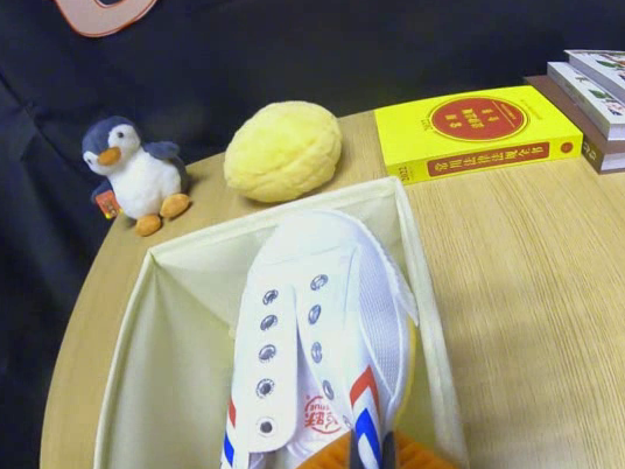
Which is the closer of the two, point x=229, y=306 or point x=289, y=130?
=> point x=229, y=306
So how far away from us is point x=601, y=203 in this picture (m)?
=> about 0.337 m
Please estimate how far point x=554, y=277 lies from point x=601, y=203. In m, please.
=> about 0.139 m
